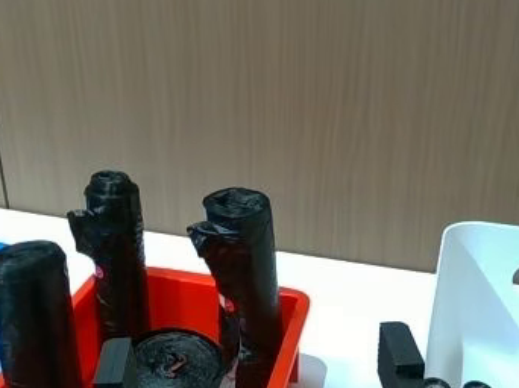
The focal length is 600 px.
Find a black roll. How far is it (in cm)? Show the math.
Position in the image: (25, 275)
Edges: (2, 370), (77, 359)
Size in pixels = sqrt((77 - 2)**2 + (370 - 359)**2) = 76 px
Real size ~ 4.1 cm
Depth = focal length * real size / size in pixels = 600 * 4.1 / 76 = 32.4 cm
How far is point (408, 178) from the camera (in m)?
0.589
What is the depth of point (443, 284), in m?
0.447
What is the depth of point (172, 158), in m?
0.664
